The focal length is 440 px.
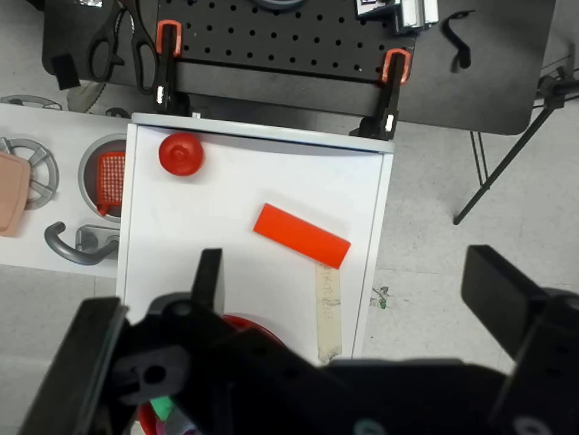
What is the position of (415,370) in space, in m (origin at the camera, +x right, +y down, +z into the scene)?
(0.027, 0.033, 0.096)

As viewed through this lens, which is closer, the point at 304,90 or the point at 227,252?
the point at 227,252

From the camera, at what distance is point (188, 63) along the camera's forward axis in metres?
0.53

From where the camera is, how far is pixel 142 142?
0.42m

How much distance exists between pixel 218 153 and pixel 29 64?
109.3cm

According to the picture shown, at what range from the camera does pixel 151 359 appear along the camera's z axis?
0.11 metres

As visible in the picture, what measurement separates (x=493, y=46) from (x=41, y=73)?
3.866ft

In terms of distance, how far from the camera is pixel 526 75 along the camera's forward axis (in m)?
0.54

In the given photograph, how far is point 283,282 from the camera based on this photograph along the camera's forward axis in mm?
444

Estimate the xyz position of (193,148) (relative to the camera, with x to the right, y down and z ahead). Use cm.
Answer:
(-8.4, -6.0, 38.2)

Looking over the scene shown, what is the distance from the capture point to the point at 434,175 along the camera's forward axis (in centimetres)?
123.5

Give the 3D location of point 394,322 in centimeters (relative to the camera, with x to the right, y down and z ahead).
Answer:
(30.1, 30.3, 129.0)

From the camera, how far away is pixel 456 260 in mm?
1273

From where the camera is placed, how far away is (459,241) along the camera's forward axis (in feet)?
4.15

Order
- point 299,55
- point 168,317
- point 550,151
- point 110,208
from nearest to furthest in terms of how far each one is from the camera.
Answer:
point 168,317
point 299,55
point 110,208
point 550,151

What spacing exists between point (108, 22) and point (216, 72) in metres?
0.14

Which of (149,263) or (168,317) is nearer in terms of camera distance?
(168,317)

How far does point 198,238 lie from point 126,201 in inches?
3.16

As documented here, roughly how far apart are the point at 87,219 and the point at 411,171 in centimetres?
83.7

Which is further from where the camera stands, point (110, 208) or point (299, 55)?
point (110, 208)

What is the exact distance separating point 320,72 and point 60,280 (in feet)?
3.69

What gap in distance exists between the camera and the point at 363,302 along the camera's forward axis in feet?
1.46

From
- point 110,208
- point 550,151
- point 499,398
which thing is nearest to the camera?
point 499,398
